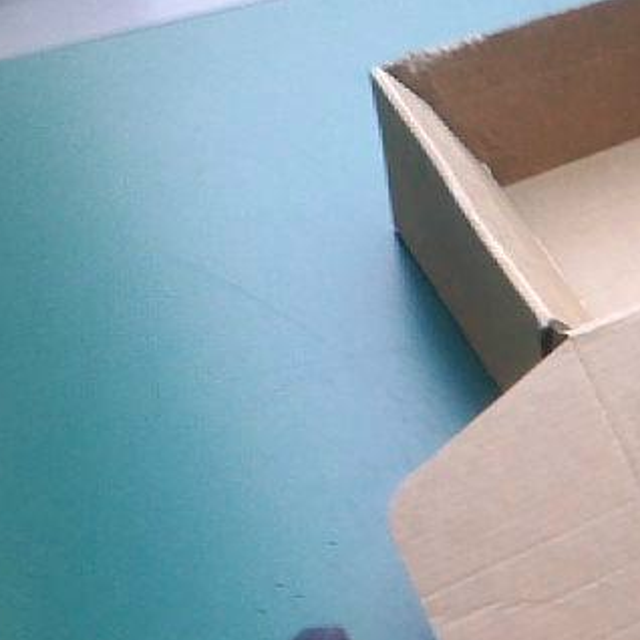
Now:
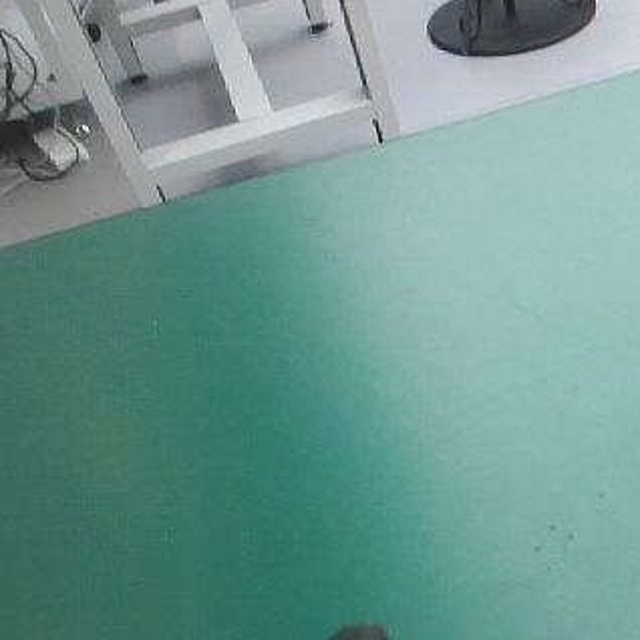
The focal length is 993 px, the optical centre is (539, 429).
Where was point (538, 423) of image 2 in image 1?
[262, 456]
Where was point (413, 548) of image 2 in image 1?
[115, 614]
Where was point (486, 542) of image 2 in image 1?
[199, 606]
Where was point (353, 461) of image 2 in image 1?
[45, 501]
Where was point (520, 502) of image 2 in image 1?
[239, 555]
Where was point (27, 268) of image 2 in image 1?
out of view
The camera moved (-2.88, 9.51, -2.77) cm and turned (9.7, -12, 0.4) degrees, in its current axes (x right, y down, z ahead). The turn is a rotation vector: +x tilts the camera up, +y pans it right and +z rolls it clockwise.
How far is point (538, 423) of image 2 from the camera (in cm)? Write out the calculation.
Match in image 1: (262, 456)
Lens distortion: small
With the camera's turn undone = (262, 456) rotated by (-9.7, 12, -0.4) degrees = (475, 624)
Shift in y = 624 - 423 = 201 px
Pixels from centre = 624 - 429 = 195 px
Depth = (focal length * move down - pixels from centre * move ahead) / shift = (993 * 9.51 - 195 * (-2.77)) / 201 = (9443.43 - (-540.15)) / 201 = 9983.58 / 201 = 49.7 cm
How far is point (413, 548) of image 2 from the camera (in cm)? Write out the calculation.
Match in image 1: (115, 614)
Lens distortion: small
With the camera's turn undone = (115, 614) rotated by (-9.7, 12, -0.4) degrees = (333, 780)
Shift in y = 780 - 548 = 232 px
Pixels from centre = 780 - 429 = 351 px
Depth = (focal length * move down - pixels from centre * move ahead) / shift = (993 * 9.51 - 351 * (-2.77)) / 232 = (9443.43 - (-972.27)) / 232 = 10415.7 / 232 = 44.9 cm
